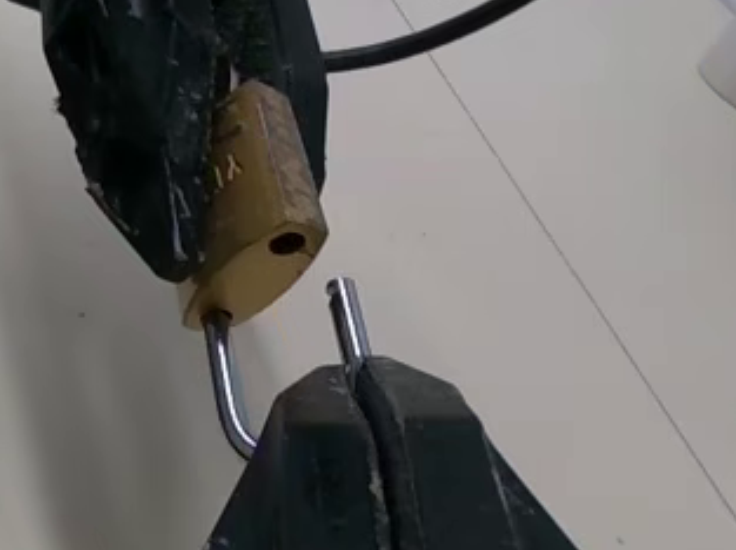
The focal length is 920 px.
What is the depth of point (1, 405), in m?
0.25
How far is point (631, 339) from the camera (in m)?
0.41
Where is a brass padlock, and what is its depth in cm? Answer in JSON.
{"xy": [264, 219], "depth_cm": 11.3}
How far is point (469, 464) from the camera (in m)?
0.07
